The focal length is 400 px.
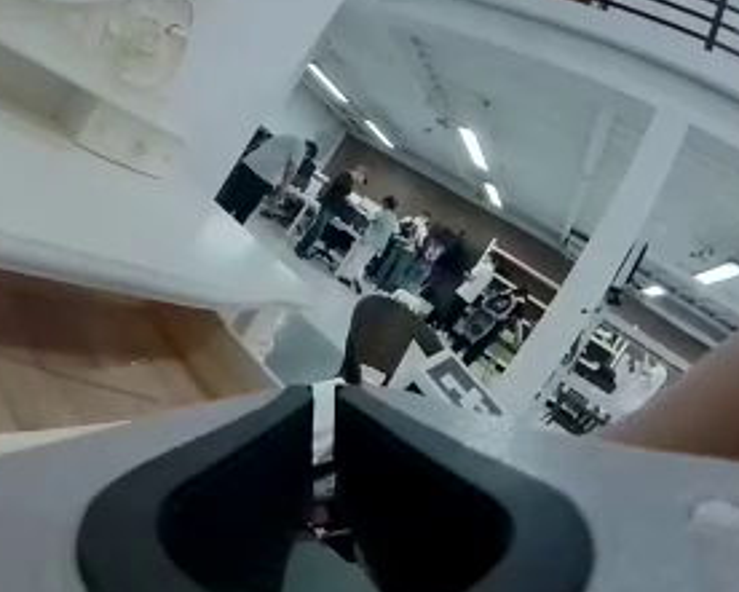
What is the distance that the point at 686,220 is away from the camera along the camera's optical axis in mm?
3497

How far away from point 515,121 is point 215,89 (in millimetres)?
3764

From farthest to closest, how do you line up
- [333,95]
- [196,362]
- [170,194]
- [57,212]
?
[333,95] > [170,194] > [196,362] > [57,212]

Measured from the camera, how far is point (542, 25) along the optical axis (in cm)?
228.5

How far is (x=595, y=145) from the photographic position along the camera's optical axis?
316.8cm

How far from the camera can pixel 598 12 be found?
2088mm

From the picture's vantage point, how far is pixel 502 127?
12.618ft

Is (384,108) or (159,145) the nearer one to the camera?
(159,145)

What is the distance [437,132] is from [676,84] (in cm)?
251.7

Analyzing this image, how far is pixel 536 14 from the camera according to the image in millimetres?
2232

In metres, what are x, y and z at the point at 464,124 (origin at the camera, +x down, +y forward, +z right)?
(-1.788, 3.999, 1.047)

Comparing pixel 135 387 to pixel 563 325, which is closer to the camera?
pixel 135 387

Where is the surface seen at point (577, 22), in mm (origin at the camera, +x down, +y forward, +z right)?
(-1725, 2136, 1437)

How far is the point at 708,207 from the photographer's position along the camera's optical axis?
3.019 m

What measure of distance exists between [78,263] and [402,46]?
3.930 m

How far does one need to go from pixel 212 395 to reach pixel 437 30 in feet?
10.535

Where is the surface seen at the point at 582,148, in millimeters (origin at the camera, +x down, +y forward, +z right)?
(-1345, 3554, 2115)

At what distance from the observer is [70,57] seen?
0.447 meters

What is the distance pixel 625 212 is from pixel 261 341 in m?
2.266

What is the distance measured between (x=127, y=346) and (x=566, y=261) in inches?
178.13

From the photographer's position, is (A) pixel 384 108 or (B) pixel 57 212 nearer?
(B) pixel 57 212

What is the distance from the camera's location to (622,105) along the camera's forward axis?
230.8 cm

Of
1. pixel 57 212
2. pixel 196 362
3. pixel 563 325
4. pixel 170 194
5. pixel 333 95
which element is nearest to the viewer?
pixel 57 212
